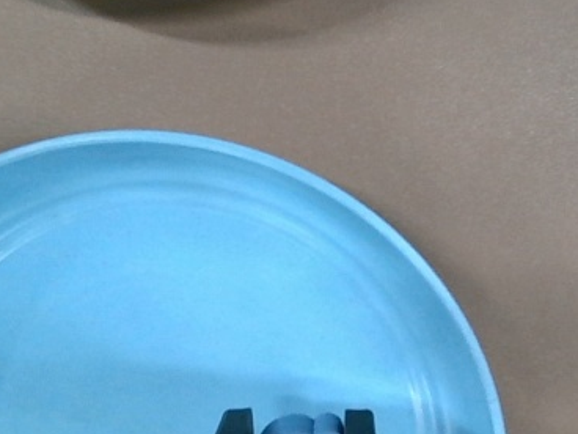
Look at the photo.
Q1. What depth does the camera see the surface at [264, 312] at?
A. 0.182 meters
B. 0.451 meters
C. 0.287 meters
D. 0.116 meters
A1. A.

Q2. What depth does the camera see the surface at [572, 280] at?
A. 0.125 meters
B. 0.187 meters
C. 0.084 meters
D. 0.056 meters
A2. B.

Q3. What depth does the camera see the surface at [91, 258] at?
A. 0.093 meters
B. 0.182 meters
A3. B.

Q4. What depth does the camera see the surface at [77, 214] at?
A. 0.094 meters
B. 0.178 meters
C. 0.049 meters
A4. B.

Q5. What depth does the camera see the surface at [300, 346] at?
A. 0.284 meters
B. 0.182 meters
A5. B.

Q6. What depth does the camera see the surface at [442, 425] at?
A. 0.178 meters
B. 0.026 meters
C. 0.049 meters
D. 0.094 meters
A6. A.

